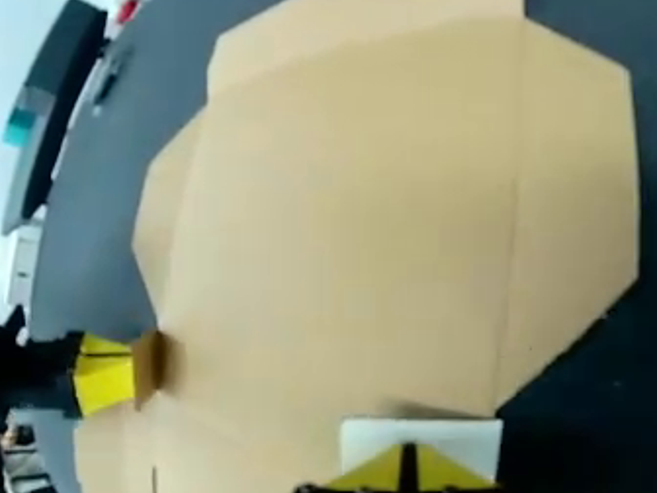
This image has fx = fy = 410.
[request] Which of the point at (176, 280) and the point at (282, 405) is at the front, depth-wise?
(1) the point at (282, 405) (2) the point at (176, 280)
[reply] 1
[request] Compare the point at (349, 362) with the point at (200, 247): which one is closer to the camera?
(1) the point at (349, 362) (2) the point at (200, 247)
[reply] 1
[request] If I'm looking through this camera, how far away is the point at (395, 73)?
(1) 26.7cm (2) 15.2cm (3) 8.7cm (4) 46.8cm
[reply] 2
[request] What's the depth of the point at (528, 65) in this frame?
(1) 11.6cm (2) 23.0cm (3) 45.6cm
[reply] 1
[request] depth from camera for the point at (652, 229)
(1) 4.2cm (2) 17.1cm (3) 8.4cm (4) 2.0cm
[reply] 3
